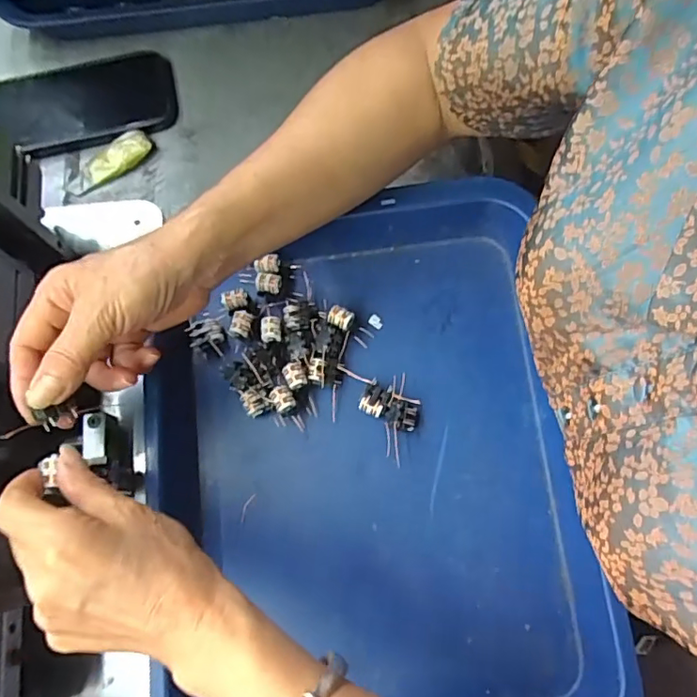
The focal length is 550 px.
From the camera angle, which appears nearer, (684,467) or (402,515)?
(684,467)

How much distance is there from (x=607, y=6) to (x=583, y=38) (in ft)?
0.052

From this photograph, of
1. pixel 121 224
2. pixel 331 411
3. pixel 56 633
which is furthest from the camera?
pixel 121 224

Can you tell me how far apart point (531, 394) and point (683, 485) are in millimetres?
187

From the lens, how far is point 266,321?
39.7cm

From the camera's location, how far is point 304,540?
37.2 cm

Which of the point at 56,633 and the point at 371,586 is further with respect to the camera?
the point at 371,586

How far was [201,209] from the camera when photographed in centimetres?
32.1

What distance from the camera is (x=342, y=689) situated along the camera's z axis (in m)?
0.244

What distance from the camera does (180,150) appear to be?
51.9cm

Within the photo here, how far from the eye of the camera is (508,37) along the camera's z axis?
28.3 cm

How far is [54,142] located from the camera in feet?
1.681

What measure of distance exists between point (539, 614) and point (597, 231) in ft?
0.836

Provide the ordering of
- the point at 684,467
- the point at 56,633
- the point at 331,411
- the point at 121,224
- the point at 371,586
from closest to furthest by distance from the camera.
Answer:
the point at 684,467
the point at 56,633
the point at 371,586
the point at 331,411
the point at 121,224

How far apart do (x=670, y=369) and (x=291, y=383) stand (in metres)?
0.242

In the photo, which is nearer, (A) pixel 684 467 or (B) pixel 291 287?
(A) pixel 684 467

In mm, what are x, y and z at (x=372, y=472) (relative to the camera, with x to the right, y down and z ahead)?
(18, 90, 382)

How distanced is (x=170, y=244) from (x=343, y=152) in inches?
4.57

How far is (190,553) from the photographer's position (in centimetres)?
26.8

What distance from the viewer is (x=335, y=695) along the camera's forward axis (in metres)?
0.240

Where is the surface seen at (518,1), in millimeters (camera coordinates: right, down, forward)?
(84, -167, 279)

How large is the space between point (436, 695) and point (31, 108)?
0.588m

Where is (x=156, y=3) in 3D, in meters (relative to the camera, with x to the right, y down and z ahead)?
(-0.167, -0.301, 0.523)
